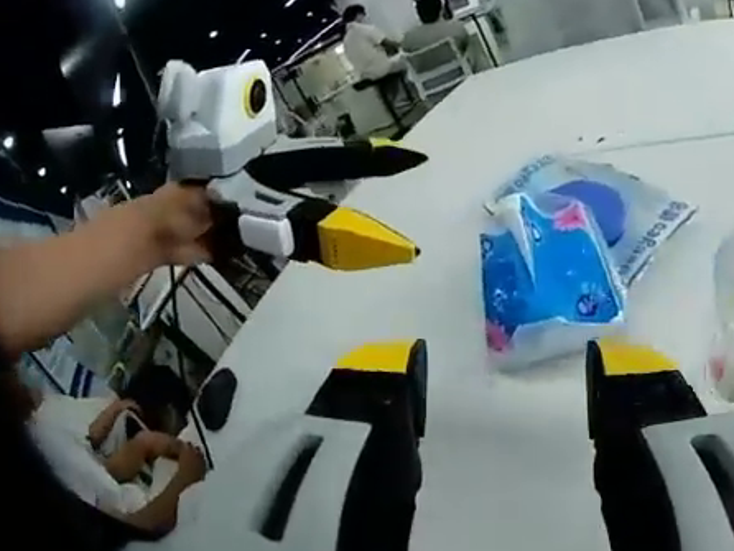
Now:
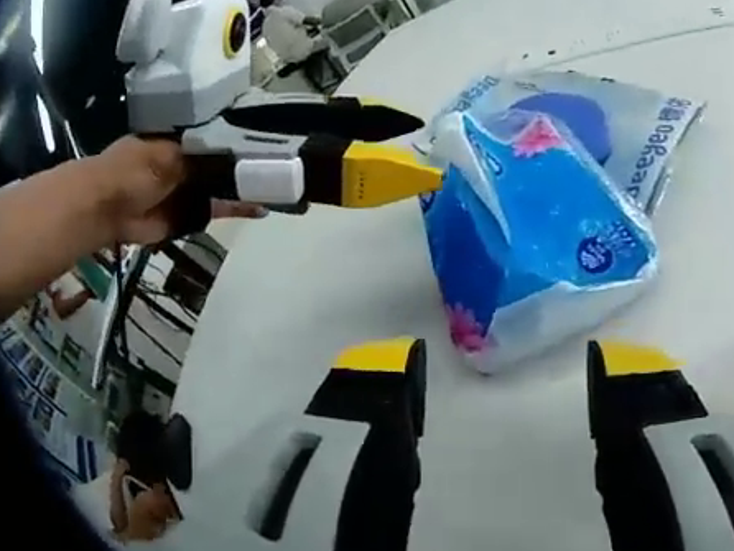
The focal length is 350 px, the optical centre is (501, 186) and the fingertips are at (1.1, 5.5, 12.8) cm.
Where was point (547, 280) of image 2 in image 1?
[551, 314]
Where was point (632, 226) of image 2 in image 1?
[613, 291]
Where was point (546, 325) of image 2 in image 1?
[547, 343]
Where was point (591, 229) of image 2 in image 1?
[588, 289]
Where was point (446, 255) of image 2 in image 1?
[494, 284]
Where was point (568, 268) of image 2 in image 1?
[569, 311]
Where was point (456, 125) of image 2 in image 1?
[514, 204]
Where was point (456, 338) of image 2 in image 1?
[490, 339]
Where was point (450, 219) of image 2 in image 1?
[499, 264]
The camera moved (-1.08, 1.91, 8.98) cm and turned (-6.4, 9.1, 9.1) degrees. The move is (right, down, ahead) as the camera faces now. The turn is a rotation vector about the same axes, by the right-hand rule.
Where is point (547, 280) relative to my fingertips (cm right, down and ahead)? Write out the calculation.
Match in image 1: (551, 314)
Lens distortion: too large to triangulate
Depth by eye ≈ 14.0 cm
Right of the camera ≈ 1.9 cm
Down from the camera ≈ 3.9 cm
From the fingertips = (right, down, depth) - fingertips = (1.9, 3.9, 14.0) - (1.1, 5.5, 12.8) = (0.8, -1.6, 1.2) cm
Is that point where the fingertips would close? maybe
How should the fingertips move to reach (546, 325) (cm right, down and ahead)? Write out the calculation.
Match in image 1: (547, 343)
Lens distortion: too large to triangulate
Depth by eye ≈ 14.3 cm
Right of the camera ≈ 2.0 cm
Down from the camera ≈ 6.1 cm
From the fingertips = (right, down, depth) - fingertips = (2.0, 6.1, 14.3) - (1.1, 5.5, 12.8) = (0.9, 0.6, 1.5) cm
Is that point where the fingertips would close? no
